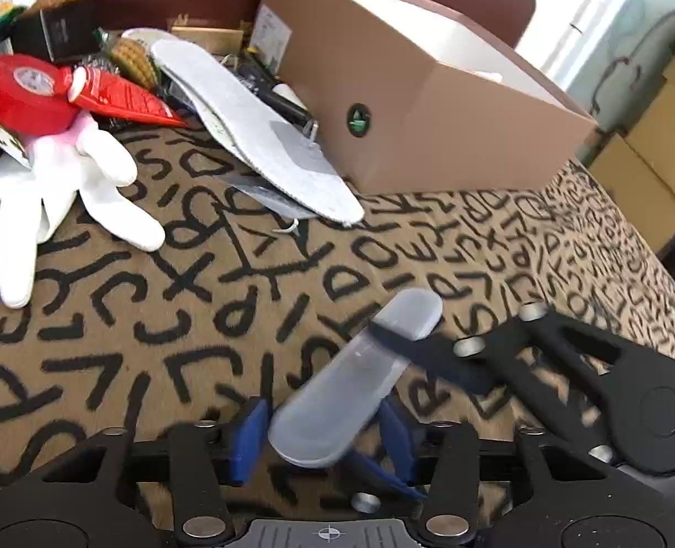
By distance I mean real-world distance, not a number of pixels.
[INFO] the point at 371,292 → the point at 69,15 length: 31 cm.
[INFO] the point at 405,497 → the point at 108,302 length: 15 cm.
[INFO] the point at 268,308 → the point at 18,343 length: 12 cm.
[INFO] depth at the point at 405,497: 15 cm.
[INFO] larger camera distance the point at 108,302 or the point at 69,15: The point at 69,15.
